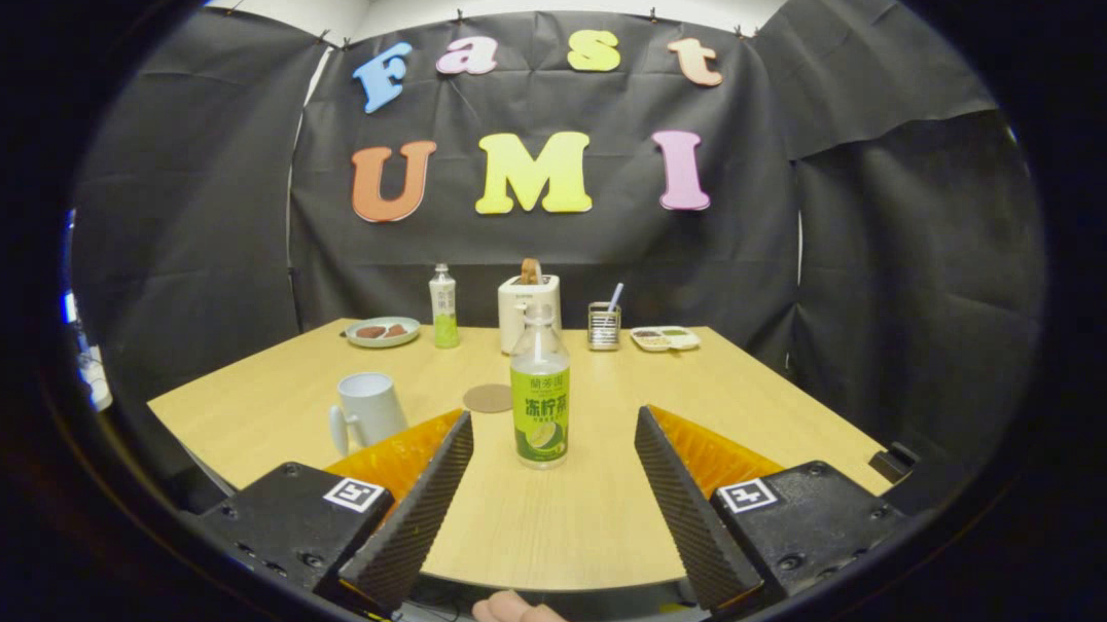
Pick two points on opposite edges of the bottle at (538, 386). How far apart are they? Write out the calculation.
Real size ≈ 5.6 cm
Endpoints: (511, 386), (569, 386)
Size in the image = 569 - 511 = 58 px
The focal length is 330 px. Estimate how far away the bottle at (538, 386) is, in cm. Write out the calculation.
Distance = focal length × real size / size in the image = 330 × 5.6 / 58 = 31.9 cm
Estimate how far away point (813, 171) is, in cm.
76.9
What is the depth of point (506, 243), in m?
0.972
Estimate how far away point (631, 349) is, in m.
0.736
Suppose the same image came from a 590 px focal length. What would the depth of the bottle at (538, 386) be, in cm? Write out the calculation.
Distance = focal length × real size / size in the image = 590 × 5.6 / 58 = 57.0 cm
